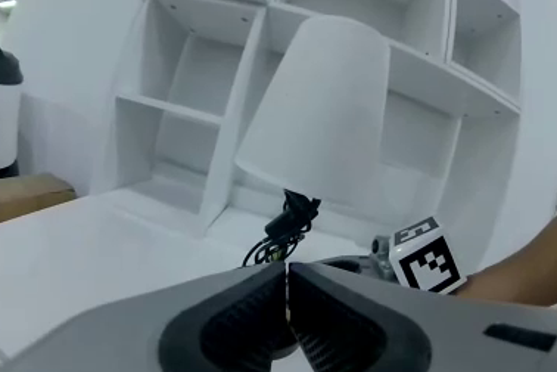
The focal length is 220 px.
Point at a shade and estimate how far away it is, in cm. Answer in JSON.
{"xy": [330, 109], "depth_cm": 18.2}
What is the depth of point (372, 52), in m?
0.193
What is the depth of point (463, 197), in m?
0.586
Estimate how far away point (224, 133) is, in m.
0.417
